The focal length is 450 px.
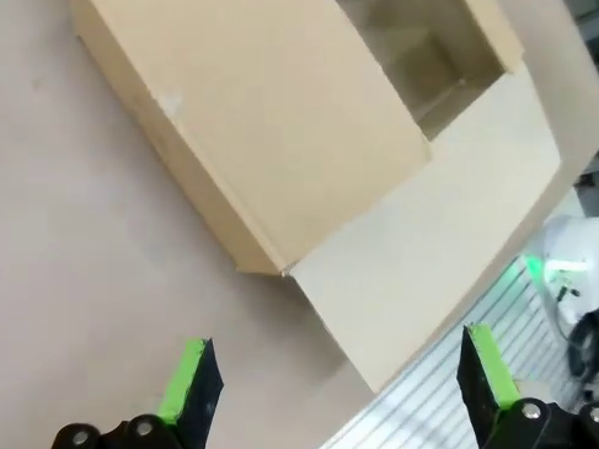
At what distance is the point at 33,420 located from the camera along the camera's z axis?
293mm

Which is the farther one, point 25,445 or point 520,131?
point 520,131

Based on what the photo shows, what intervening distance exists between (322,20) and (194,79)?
8.6 centimetres

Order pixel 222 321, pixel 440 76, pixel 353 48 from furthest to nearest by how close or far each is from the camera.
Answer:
1. pixel 440 76
2. pixel 222 321
3. pixel 353 48

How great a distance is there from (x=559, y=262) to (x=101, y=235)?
2.448 feet

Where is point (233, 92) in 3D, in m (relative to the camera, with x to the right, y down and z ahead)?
(-0.040, -0.078, 0.256)

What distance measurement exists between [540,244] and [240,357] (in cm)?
63.3

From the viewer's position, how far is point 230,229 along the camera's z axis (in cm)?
30.7

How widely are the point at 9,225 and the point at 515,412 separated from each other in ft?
1.144

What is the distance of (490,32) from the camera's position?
12.90 inches

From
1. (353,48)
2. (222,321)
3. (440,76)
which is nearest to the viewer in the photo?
(353,48)

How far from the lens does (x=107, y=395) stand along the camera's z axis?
322mm

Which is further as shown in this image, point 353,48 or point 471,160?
point 471,160

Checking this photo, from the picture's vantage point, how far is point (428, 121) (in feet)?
1.396

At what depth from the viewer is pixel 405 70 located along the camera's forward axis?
18.15 inches

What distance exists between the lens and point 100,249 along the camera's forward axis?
1.076ft

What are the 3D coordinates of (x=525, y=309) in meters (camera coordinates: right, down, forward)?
(0.408, 0.156, 0.728)

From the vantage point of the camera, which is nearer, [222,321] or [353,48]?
[353,48]

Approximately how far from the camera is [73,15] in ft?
0.981

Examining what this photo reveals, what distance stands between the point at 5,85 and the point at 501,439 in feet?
1.284

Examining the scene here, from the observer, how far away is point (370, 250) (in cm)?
32.0

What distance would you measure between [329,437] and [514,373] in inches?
19.03

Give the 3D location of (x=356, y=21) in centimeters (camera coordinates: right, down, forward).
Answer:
(6.0, -21.5, 43.9)
